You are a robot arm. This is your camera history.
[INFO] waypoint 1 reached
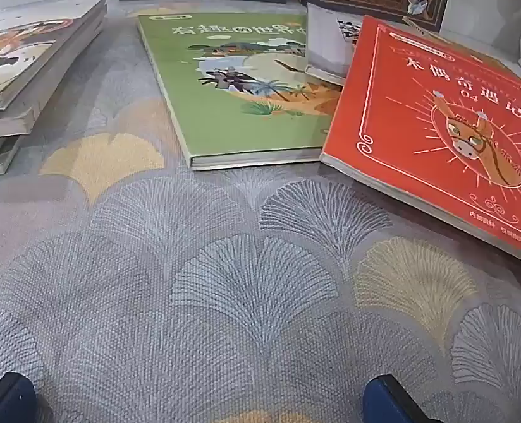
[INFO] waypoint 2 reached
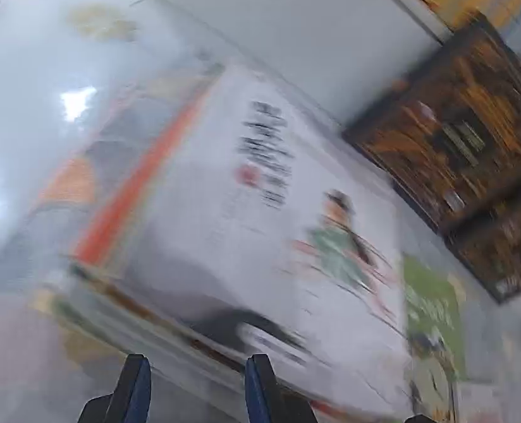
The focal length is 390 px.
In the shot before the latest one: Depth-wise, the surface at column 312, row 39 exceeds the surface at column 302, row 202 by 10 cm.
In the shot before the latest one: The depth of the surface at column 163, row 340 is 11 cm.
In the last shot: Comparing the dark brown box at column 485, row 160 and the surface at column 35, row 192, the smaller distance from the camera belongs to the surface at column 35, row 192.
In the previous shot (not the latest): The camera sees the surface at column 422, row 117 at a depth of 19 cm.
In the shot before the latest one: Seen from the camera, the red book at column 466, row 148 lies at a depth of 18 cm.
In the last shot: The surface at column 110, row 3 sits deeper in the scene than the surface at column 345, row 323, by 15 cm.
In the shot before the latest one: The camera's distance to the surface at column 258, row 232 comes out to 15 cm.
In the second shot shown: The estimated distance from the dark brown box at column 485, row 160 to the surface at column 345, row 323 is 35 cm.
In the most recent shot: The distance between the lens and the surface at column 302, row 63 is 44 cm.
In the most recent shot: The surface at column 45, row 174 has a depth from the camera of 20 cm.
